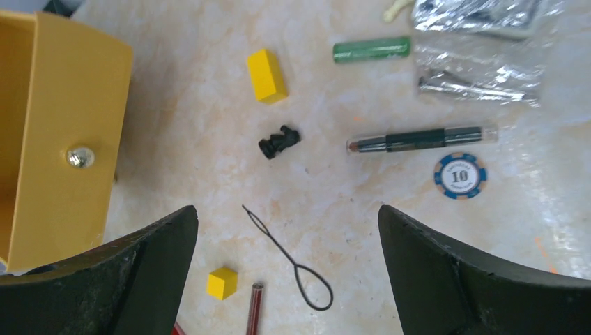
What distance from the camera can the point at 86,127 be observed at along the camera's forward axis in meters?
0.278

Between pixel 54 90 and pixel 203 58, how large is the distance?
0.174m

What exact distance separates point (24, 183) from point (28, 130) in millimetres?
45

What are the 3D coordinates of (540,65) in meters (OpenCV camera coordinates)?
(0.187, -0.079, 0.227)

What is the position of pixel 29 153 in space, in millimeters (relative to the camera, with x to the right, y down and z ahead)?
(-219, -13, 245)

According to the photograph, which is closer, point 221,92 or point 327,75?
point 327,75

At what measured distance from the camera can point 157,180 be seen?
425 mm

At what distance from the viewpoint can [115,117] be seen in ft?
0.981

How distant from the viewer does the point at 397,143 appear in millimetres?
264

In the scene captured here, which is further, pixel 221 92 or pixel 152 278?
pixel 221 92

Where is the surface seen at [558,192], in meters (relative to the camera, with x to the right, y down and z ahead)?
(0.200, 0.018, 0.226)

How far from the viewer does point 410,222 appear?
0.118m

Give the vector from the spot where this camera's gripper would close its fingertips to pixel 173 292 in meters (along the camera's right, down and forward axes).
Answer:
(-0.044, 0.028, -0.031)

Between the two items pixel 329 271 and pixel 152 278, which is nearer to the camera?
pixel 152 278

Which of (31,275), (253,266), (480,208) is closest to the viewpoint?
(31,275)

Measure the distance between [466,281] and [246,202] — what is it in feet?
0.986

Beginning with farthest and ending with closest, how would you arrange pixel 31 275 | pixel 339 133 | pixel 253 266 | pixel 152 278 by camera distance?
pixel 253 266, pixel 339 133, pixel 152 278, pixel 31 275

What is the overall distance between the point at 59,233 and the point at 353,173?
28.9cm

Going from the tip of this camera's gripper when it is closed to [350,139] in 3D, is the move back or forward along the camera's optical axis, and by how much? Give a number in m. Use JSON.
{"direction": "forward", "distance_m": 0.149}

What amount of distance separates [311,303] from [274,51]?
0.908 ft

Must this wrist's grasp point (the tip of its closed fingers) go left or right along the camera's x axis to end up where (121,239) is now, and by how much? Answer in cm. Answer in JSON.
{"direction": "left", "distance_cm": 5.3}

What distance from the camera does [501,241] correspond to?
0.800 feet

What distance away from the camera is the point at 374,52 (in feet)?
0.886

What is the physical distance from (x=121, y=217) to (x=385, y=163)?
1.328 ft

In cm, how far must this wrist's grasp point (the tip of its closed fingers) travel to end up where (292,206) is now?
18.2

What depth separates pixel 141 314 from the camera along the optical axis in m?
0.093

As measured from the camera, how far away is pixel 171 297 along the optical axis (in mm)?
117
